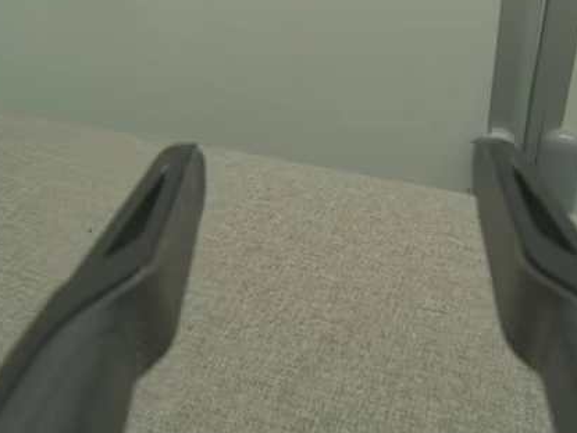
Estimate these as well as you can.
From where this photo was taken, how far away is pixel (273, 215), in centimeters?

31.5 cm

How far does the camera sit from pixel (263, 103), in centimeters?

64.4 cm

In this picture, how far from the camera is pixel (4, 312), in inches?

10.6 in

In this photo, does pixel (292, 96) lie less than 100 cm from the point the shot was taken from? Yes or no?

Yes

